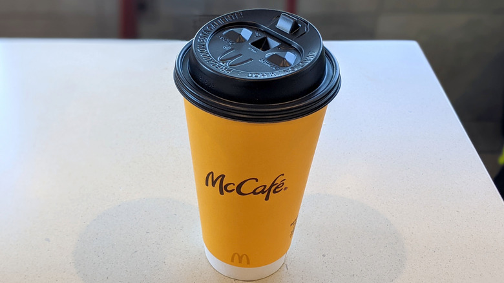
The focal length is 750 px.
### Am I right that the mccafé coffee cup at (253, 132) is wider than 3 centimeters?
Yep.

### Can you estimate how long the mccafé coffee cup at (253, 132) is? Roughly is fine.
16 centimeters.

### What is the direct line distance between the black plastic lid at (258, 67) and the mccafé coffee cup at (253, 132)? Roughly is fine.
4 centimeters.

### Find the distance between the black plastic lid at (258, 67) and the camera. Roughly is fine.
43 centimeters.

